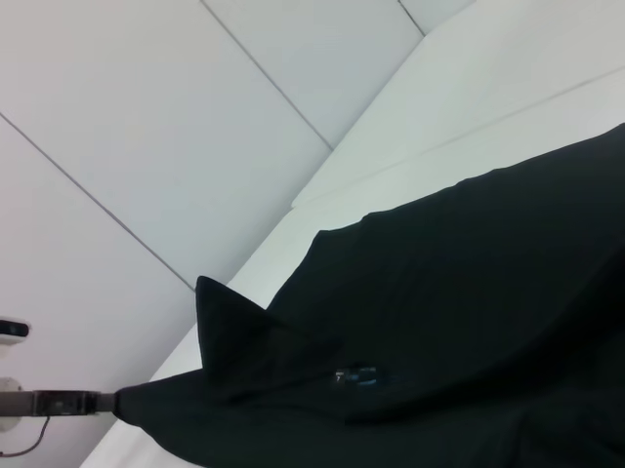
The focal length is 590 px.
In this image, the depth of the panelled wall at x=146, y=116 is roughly 100.9 cm.
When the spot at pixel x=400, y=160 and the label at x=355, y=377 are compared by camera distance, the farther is the spot at pixel x=400, y=160.
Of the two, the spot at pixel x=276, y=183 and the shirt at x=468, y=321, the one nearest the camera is the shirt at x=468, y=321.
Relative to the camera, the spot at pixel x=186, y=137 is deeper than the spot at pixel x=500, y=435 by 73.0 cm.
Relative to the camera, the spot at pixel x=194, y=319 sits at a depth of 102.4 cm.
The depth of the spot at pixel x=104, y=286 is 95.7 cm.
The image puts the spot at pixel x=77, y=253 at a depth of 94.1 cm.
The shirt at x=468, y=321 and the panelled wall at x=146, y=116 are 75.5 cm apart.
